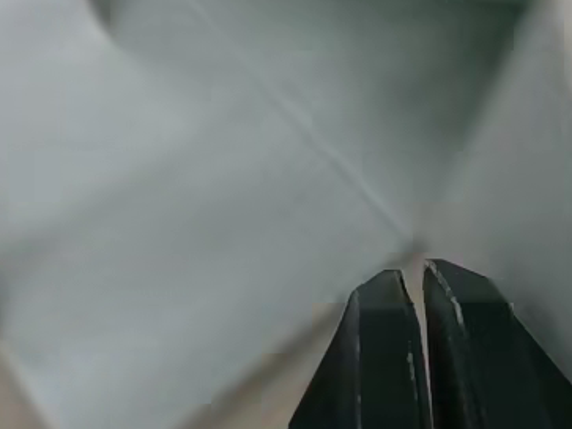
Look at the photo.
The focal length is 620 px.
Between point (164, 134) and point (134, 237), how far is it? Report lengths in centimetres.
Approximately 2.8 centimeters.

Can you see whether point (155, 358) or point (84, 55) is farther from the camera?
Point (84, 55).

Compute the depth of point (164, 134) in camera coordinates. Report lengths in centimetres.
Approximately 16.2 centimeters.

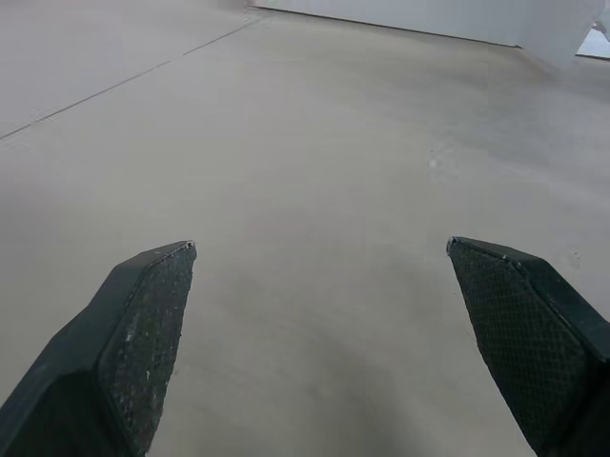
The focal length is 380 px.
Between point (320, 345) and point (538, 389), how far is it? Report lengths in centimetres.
Approximately 7.1 centimeters.

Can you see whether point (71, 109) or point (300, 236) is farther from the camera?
Point (71, 109).

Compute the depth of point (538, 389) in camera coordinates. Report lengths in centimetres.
Approximately 6.6 centimeters.

